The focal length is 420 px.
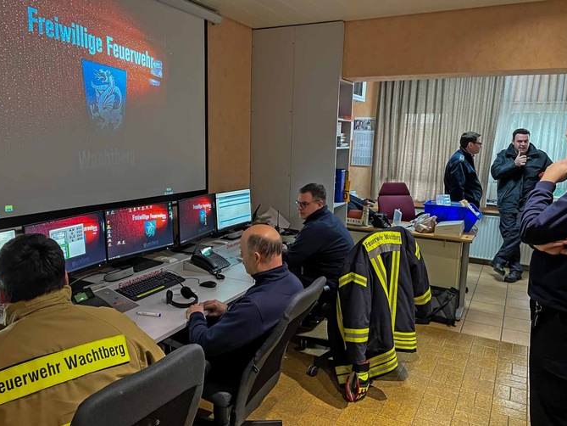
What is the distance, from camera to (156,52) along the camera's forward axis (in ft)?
10.1

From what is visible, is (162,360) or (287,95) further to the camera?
(287,95)

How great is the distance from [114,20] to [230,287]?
1857 millimetres

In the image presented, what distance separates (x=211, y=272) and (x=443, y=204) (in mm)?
2452

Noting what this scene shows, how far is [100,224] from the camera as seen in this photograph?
2.44m

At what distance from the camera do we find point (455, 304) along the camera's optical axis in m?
3.85

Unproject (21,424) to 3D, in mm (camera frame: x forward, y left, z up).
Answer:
(1072, 667, -538)

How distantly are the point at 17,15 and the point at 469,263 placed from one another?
5547 mm

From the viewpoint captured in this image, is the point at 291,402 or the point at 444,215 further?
the point at 444,215

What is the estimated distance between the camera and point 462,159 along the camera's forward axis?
4.54 m

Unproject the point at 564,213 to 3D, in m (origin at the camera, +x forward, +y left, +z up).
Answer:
(1.49, -0.98, 0.00)

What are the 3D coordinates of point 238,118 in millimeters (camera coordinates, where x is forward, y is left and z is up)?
(4201, 446, 936)

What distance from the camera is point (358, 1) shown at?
3.35 metres

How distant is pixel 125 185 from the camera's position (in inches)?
116

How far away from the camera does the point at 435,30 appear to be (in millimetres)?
3613

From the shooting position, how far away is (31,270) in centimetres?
129

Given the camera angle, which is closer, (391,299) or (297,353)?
(391,299)

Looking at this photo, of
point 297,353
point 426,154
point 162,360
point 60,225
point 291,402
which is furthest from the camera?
point 426,154

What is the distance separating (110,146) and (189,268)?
96 cm

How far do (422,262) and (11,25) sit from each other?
2.75 meters

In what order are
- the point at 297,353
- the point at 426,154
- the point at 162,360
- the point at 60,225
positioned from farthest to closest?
the point at 426,154
the point at 297,353
the point at 60,225
the point at 162,360

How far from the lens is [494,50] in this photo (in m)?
3.45

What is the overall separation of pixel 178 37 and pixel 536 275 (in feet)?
9.46
